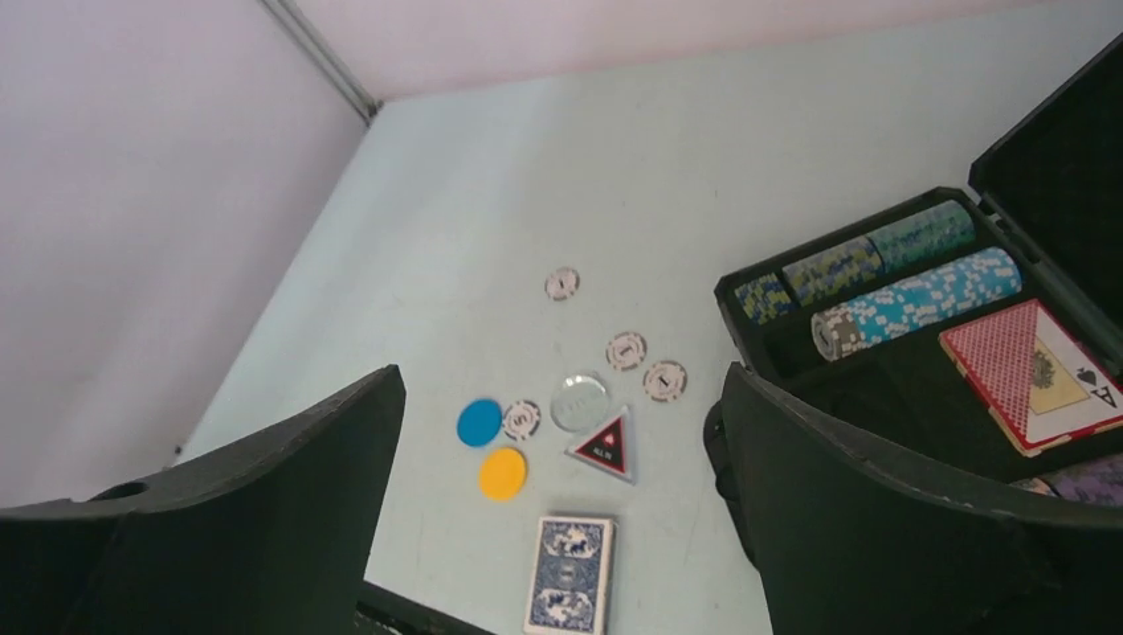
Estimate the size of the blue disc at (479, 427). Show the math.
Physical size: about 4.8 cm
Edge pixels: (479, 400), (479, 446)
Size in the image = 446 - 400 = 46 px
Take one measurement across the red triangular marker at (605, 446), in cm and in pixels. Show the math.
Physical size: about 5.9 cm
Edge pixels: (567, 449), (630, 445)
Size in the image = sqrt((630 - 567)^2 + (449 - 445)^2) = 63 px
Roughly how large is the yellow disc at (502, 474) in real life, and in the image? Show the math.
Physical size: about 4.8 cm
Edge pixels: (491, 497), (515, 450)
Size in the image = sqrt((515 - 491)^2 + (497 - 450)^2) = 53 px
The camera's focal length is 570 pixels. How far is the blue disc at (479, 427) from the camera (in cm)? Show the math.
Distance = focal length * physical size / size in the image = 570 * 4.8 / 46 = 59.5 cm
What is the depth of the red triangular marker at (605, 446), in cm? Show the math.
Distance = focal length * physical size / size in the image = 570 * 5.9 / 63 = 53.4 cm
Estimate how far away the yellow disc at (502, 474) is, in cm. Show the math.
Distance = focal length * physical size / size in the image = 570 * 4.8 / 53 = 51.6 cm
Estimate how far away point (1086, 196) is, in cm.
38.3
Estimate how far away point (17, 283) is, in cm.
65.8
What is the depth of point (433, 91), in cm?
95.3
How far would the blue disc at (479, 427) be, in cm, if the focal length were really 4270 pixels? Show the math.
Distance = focal length * physical size / size in the image = 4270 * 4.8 / 46 = 445.6 cm
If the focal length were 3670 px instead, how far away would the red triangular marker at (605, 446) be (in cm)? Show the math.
Distance = focal length * physical size / size in the image = 3670 * 5.9 / 63 = 343.7 cm
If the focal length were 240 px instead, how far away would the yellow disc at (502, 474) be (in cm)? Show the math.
Distance = focal length * physical size / size in the image = 240 * 4.8 / 53 = 21.7 cm
